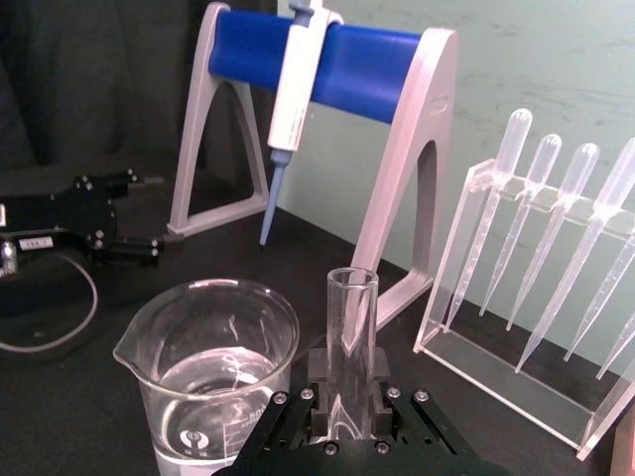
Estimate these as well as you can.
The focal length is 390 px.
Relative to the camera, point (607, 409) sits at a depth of 29 cm.
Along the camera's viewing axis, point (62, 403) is 31 cm out.
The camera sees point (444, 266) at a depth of 33 cm.
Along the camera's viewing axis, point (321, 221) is 99 cm out.
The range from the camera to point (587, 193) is 59 cm.
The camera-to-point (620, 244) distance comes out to 59 cm.
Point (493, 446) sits 30 cm from the camera.
